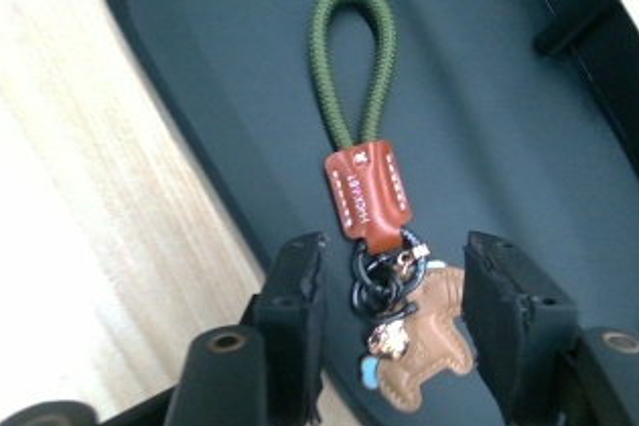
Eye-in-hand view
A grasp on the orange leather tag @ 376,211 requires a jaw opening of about 0.026 m.
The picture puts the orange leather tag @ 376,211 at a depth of 0.164 m.
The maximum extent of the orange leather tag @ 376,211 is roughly 0.041 m.
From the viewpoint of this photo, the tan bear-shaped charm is 0.169 m away.
